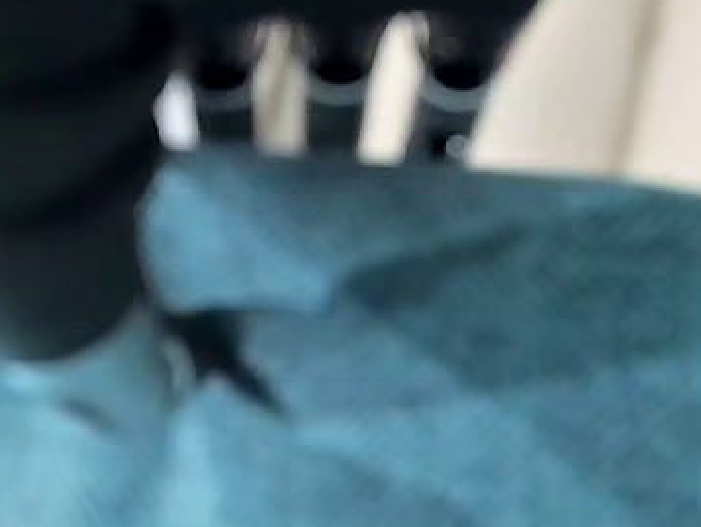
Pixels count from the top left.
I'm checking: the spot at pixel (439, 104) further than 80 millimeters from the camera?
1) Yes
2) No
1)
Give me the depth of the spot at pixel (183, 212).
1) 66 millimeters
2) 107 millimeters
2)
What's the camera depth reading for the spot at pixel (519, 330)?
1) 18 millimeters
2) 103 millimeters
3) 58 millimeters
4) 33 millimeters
2)
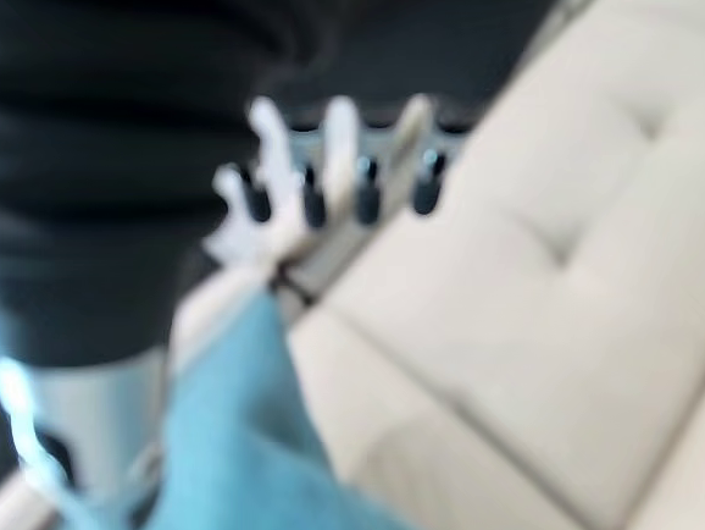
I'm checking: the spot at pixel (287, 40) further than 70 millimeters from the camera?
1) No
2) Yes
1)
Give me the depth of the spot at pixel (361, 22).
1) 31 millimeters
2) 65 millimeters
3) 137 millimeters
2)
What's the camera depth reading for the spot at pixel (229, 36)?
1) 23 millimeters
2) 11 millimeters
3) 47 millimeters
3)
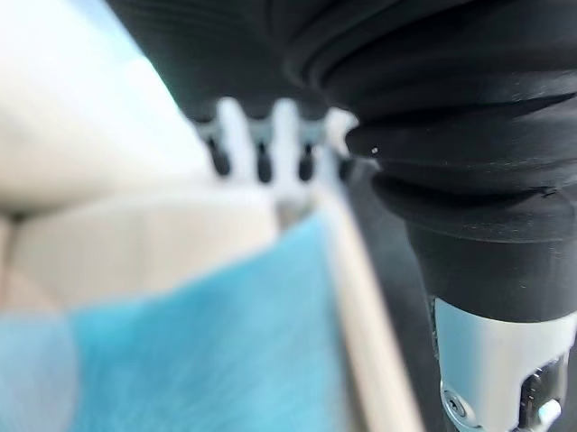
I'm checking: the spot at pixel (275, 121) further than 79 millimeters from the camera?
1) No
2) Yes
2)
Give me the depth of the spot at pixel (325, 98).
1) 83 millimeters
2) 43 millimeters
1)
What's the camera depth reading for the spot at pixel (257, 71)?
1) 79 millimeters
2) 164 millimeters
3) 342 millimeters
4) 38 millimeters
1)
